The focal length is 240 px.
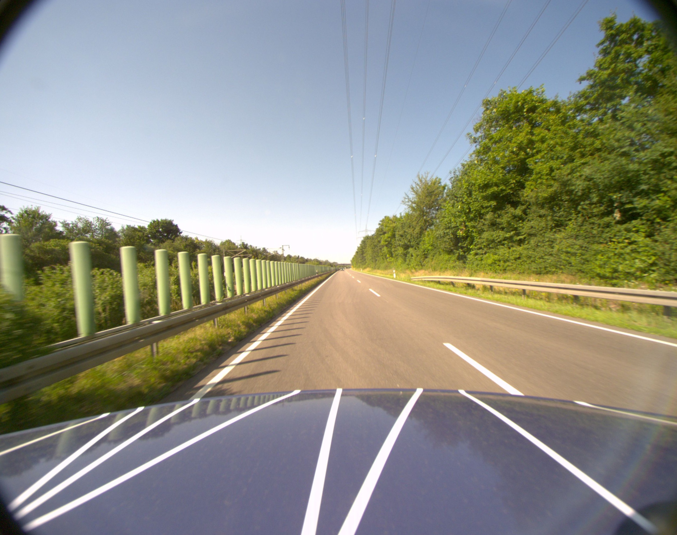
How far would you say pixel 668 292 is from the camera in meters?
7.27

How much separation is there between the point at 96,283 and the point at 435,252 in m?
26.9

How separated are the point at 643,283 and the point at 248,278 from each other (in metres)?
13.5

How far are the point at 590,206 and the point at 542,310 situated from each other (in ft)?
19.6

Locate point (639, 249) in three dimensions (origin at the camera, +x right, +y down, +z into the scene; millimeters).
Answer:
(10163, -690, 8065)

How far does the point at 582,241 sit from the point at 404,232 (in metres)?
25.7

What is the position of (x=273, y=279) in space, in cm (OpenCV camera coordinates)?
(-323, 47, 1160)

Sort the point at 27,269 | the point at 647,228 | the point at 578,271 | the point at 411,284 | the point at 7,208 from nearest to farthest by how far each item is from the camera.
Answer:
the point at 647,228 < the point at 578,271 < the point at 411,284 < the point at 27,269 < the point at 7,208

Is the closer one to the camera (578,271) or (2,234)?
(578,271)

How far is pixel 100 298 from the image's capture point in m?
5.80

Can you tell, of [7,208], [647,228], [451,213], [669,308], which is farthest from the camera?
[7,208]

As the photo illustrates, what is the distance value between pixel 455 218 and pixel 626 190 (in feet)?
31.9

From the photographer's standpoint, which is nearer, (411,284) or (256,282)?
(256,282)

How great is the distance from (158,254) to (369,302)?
51.2m

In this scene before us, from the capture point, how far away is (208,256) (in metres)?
69.7

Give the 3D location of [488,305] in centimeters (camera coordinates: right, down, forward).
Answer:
(578, 138, 928)

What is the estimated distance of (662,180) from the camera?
24.8ft

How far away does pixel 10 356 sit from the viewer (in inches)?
82.4

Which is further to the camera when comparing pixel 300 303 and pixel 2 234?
pixel 2 234

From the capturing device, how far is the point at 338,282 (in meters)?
25.6

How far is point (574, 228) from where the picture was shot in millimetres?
10575

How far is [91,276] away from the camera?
245 inches

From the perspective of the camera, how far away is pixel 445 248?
849 inches
